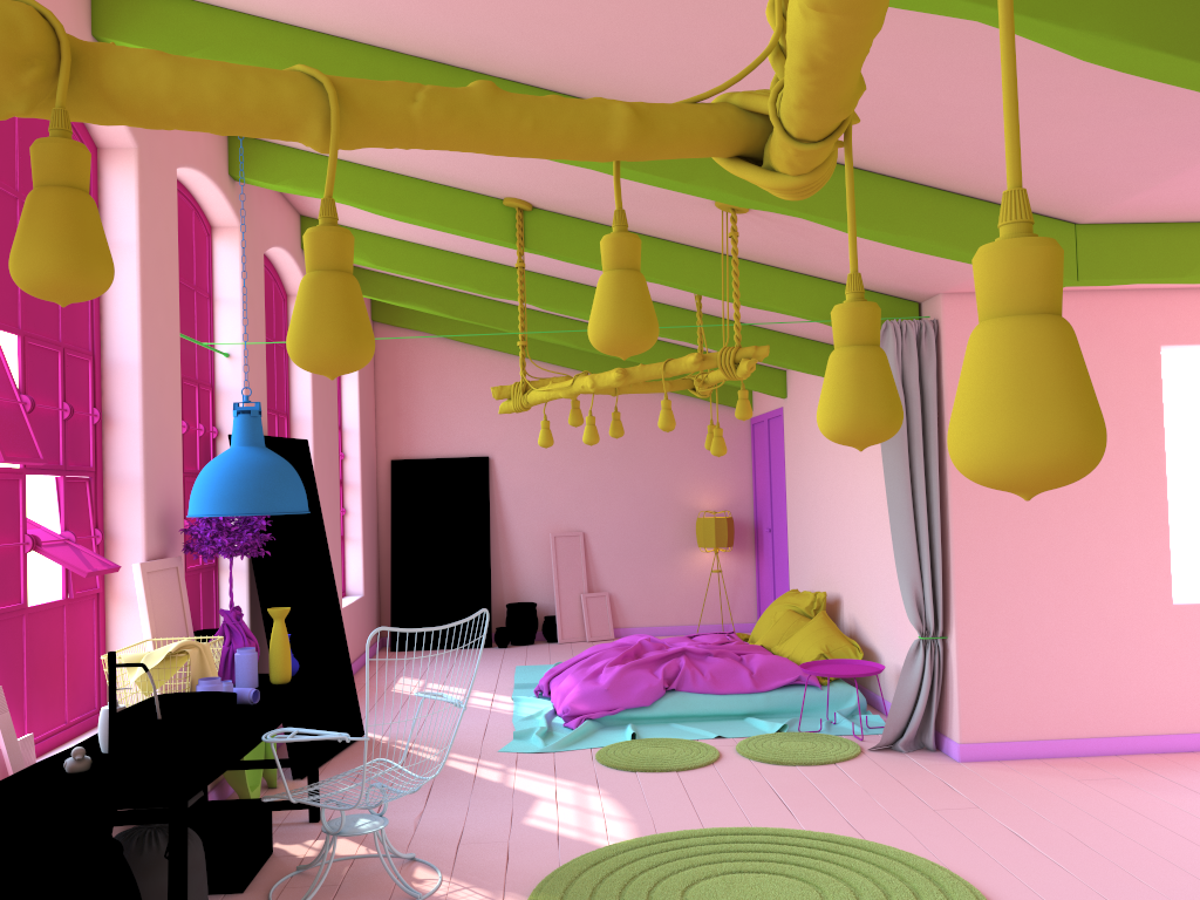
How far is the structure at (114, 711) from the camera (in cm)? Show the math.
Opposite edges: (109, 651), (110, 755)
Physical size: about 39.4 cm
Size in pixels = sqrt((110 - 109)^2 + (755 - 651)^2) = 104 px
Focal length: about 1040 px
Distance = focal length * physical size / size in pixels = 1040 * 39.4 / 104 = 394.0 cm
